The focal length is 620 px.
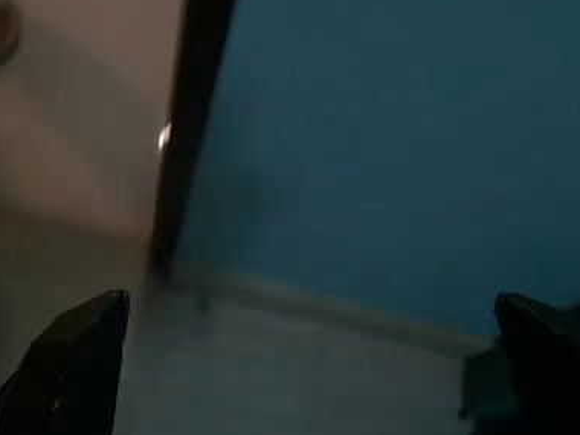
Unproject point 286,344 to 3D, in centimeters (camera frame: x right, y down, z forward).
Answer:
(-0.6, 17.1, 83.1)

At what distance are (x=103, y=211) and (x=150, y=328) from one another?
0.183m

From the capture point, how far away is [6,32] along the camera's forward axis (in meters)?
0.855

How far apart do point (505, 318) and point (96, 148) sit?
32.33 inches

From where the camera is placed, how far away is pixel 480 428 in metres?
0.814

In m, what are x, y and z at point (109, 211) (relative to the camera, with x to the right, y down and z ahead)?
(-0.251, -0.008, 0.848)

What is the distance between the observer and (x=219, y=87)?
0.437 meters

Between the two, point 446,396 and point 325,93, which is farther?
point 446,396

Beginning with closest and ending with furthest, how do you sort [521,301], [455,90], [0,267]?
[521,301], [455,90], [0,267]

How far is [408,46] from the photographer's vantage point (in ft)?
1.229

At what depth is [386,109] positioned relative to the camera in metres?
0.436

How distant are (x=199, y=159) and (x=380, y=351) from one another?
43.7 centimetres

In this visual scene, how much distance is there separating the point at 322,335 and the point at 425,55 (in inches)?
20.43

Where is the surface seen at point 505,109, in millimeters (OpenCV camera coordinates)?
(143, -72, 420)

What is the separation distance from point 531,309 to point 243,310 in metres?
0.750

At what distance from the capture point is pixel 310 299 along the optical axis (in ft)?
2.715

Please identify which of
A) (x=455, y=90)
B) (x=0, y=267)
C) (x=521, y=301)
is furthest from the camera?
(x=0, y=267)

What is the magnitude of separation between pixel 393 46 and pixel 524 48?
7.4 cm

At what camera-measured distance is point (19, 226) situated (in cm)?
82.8

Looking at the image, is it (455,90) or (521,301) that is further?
(455,90)

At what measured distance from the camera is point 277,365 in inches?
32.06

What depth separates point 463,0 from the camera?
0.335m

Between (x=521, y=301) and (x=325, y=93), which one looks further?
(x=325, y=93)
